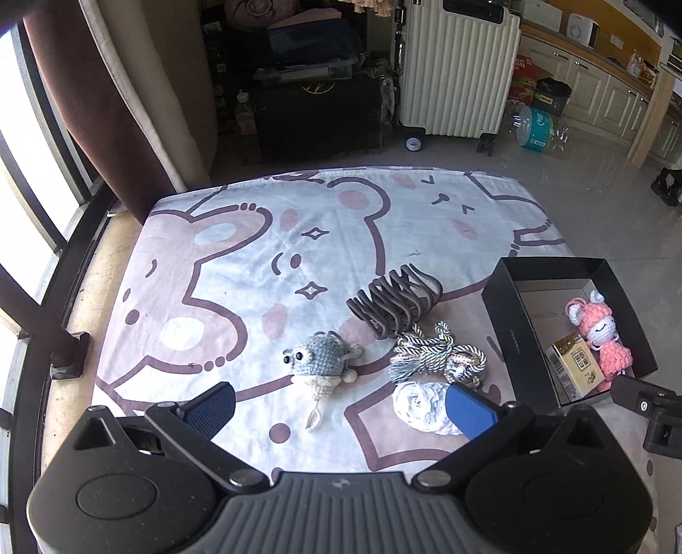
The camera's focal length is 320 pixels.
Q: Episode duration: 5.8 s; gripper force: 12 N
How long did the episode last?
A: The episode lasted 5.8 s.
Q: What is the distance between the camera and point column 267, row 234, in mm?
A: 437
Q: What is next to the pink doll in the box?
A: A small gold-colored box is next to the pink doll.
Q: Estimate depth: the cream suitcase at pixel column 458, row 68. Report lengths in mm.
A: 662
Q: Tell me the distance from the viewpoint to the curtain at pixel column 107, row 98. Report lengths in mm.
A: 274
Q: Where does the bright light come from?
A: The window on the left
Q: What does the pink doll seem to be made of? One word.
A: Yarn
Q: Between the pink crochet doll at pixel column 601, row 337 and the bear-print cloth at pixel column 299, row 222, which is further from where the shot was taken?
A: bear-print cloth
